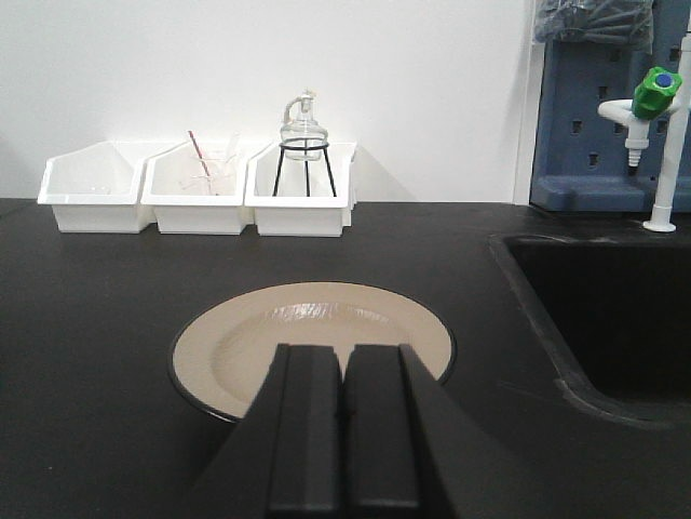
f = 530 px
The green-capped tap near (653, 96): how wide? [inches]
1.5in
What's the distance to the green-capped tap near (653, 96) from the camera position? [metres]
0.594m
